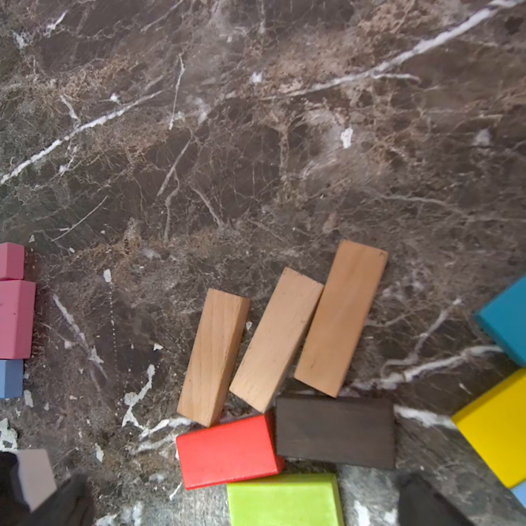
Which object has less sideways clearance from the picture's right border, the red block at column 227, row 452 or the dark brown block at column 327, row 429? The dark brown block.
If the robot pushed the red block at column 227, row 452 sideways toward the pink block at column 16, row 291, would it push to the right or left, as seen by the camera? Left.
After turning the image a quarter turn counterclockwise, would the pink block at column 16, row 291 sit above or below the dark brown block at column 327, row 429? Below.
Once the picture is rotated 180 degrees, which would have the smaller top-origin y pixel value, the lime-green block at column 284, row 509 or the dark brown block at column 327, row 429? The lime-green block.
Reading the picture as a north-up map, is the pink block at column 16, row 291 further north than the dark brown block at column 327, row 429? Yes.
